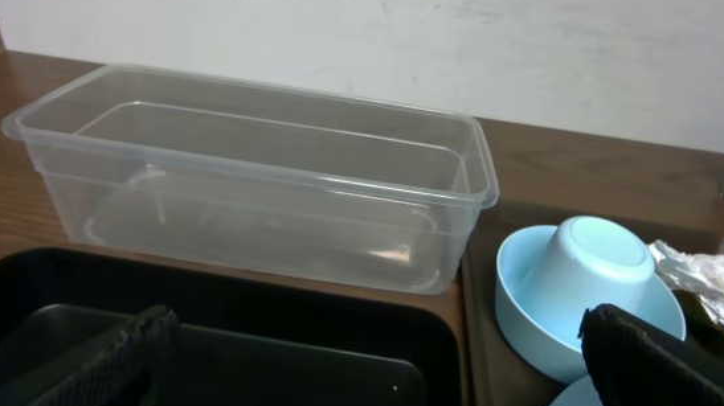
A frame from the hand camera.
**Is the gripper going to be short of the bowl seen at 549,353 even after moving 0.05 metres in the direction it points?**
yes

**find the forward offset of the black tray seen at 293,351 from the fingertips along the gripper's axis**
123 millimetres from the fingertips.

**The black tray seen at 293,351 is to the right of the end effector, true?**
no

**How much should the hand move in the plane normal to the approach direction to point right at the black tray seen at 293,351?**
It's 54 millimetres to the left and 144 millimetres down.

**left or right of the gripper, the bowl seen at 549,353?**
From what I can see, right.

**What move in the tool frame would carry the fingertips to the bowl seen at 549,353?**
Using the gripper's own axes, the move from the fingertips to the bowl seen at 549,353 is 103 millimetres to the right, 137 millimetres down and 115 millimetres forward.

